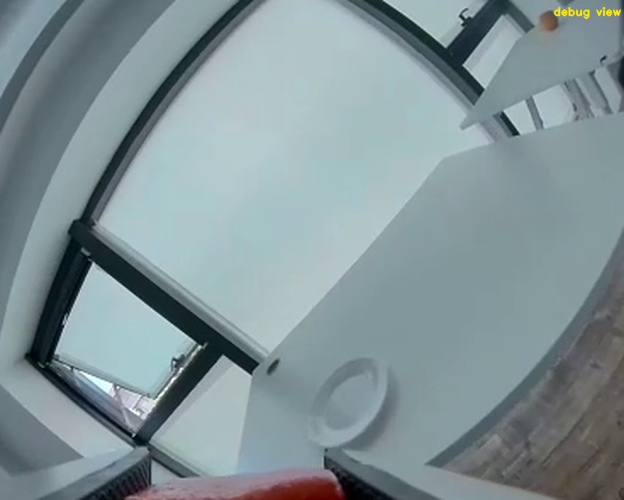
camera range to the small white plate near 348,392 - 35.9 cm
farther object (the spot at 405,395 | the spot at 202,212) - the spot at 202,212
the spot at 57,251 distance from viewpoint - 82.9 cm
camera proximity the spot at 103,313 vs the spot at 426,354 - the spot at 426,354
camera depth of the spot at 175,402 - 101.2 cm
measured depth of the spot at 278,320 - 115.0 cm
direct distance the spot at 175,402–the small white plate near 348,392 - 113.0 cm
